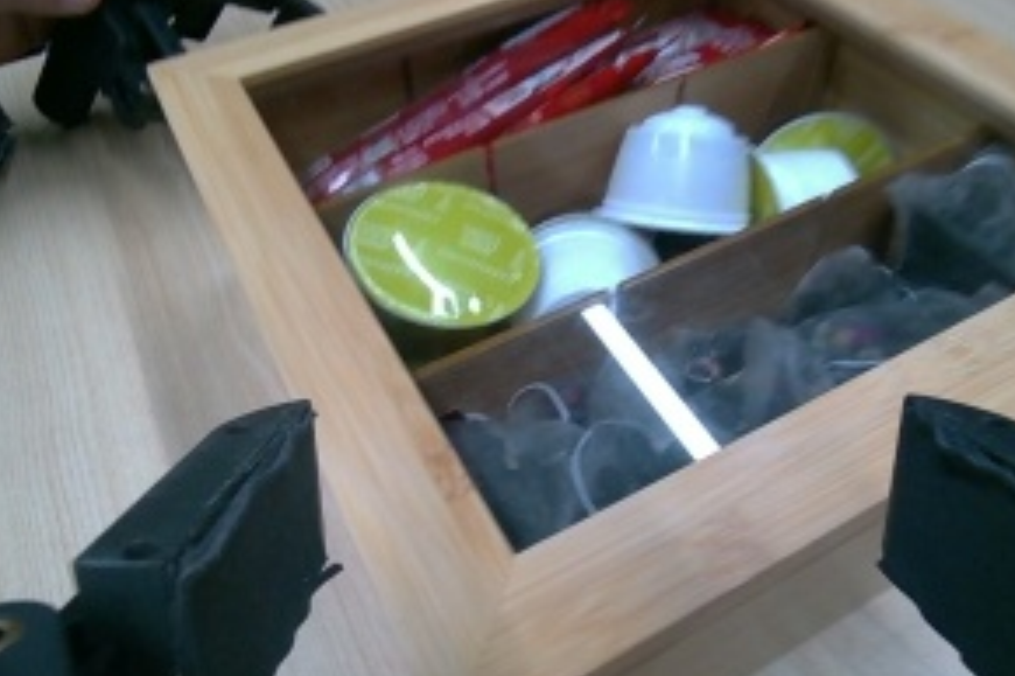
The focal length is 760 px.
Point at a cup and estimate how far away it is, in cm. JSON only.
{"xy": [680, 169], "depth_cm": 22.4}
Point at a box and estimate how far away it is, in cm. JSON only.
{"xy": [579, 639], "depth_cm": 12.8}
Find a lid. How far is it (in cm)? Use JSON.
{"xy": [439, 243], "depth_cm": 20.7}
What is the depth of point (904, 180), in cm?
20.4
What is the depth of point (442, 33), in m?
0.260
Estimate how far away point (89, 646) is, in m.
0.063
